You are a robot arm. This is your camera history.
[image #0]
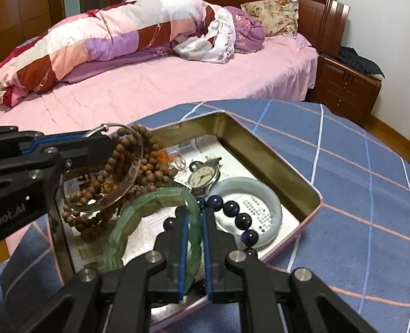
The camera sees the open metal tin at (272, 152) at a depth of 0.190m.
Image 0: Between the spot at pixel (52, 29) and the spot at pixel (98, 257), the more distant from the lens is the spot at pixel (52, 29).
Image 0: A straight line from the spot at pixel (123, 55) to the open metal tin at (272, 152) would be 0.822m long.
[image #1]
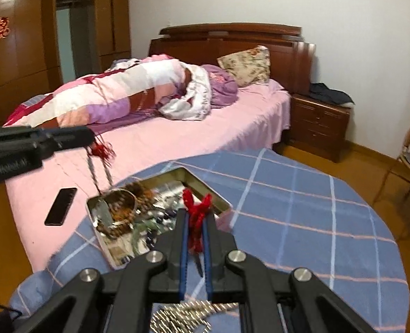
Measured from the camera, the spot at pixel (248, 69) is 1.614m away.
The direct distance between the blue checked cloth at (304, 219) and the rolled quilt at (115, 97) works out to 0.949m.
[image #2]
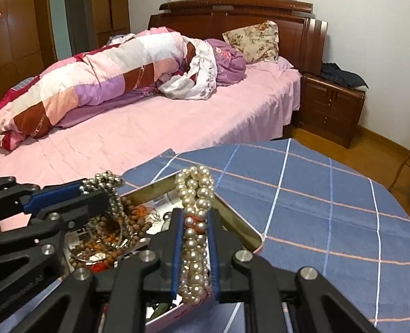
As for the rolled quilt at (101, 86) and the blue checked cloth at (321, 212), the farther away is the rolled quilt.
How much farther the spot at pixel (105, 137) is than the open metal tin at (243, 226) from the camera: 0.466m.
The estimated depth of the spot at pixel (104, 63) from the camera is 0.778m.
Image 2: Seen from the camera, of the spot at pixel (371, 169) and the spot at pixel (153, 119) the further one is the spot at pixel (371, 169).
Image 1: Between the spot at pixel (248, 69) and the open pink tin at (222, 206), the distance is 1.574m.
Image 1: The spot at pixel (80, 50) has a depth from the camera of 2.551m.
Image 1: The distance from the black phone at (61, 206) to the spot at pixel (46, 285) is 0.398m.
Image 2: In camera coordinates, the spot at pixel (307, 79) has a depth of 1.379m.
